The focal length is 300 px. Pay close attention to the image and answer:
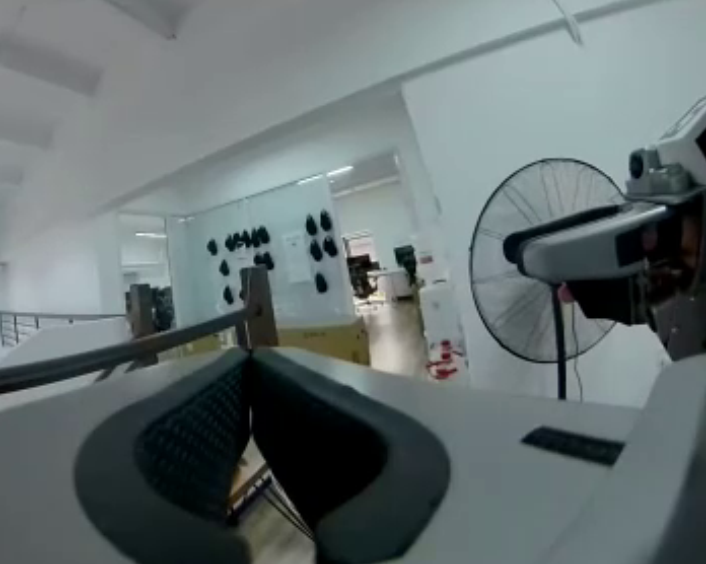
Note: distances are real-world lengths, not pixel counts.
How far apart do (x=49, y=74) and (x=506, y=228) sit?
157.40 inches

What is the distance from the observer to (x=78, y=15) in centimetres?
119.7

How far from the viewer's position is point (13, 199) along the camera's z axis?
295.9cm

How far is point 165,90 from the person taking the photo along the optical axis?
1.890 meters

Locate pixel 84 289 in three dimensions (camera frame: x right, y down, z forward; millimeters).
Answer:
(-3119, 276, 2785)

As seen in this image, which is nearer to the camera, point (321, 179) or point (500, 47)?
point (500, 47)

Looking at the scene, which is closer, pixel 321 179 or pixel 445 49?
pixel 445 49

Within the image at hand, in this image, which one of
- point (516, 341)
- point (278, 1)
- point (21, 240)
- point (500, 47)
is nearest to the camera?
point (516, 341)

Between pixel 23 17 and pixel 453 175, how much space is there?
356.5 cm

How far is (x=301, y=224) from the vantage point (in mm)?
3786

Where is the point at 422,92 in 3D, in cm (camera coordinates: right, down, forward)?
(44.6, -99.8, 153.4)

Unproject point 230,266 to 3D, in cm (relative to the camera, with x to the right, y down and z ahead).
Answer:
(-169.3, -16.8, 410.2)

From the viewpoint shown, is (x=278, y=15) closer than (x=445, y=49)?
No

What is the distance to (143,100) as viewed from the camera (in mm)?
1969

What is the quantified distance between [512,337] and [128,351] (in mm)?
1442

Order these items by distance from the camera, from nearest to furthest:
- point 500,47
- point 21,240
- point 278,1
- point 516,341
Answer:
point 516,341 < point 500,47 < point 278,1 < point 21,240

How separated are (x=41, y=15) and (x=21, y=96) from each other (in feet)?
4.405

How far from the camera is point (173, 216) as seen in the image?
4044 mm

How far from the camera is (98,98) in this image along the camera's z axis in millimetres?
2144

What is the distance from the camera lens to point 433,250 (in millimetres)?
2645

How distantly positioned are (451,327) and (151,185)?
2.791m

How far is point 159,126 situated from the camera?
6.375 ft

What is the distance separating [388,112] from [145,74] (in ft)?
8.979
